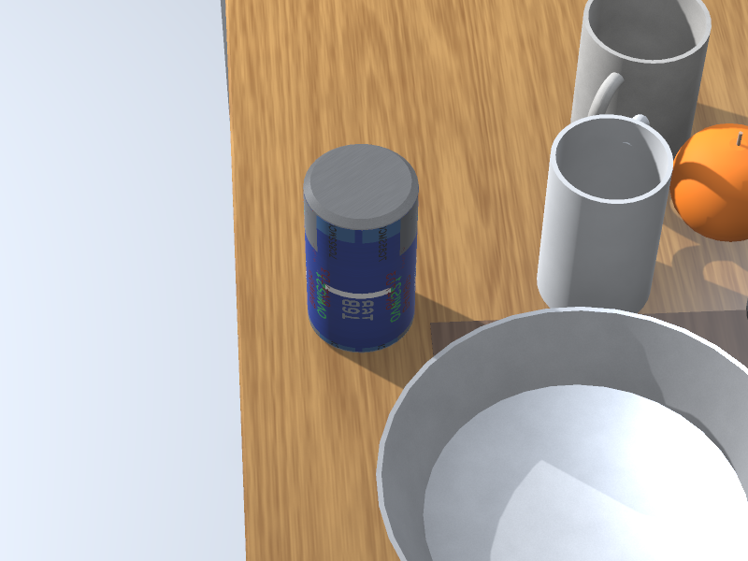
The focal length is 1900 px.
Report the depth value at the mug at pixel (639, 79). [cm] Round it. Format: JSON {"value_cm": 119}
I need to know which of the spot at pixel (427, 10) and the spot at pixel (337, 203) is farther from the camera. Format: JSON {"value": "spot at pixel (427, 10)"}
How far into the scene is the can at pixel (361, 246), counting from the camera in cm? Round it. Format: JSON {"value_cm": 107}
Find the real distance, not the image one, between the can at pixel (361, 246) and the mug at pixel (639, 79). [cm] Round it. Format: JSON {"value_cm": 23}
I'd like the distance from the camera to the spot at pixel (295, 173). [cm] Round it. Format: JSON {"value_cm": 125}
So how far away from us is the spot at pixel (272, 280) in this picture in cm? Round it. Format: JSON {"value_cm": 119}
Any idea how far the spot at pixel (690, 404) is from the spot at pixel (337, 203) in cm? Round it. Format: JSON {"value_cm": 24}
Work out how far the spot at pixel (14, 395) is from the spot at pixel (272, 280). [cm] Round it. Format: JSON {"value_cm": 112}
